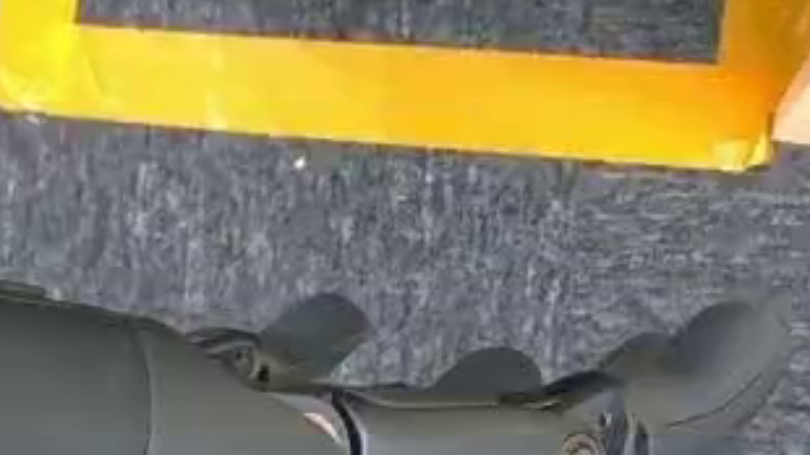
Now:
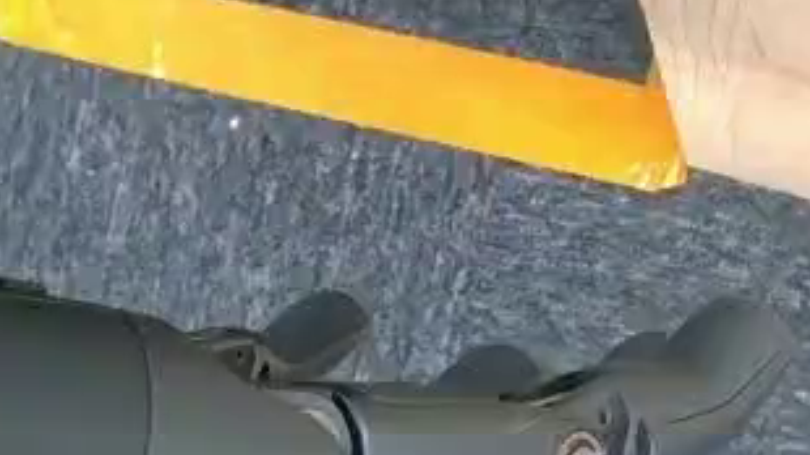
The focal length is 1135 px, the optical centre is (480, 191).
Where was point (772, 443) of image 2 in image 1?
out of view
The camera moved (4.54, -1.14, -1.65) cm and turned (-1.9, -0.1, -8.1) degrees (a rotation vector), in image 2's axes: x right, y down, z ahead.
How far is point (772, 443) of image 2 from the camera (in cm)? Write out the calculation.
Same point in image 1: out of view, so can't triangulate
Depth by eye ≈ 60.3 cm
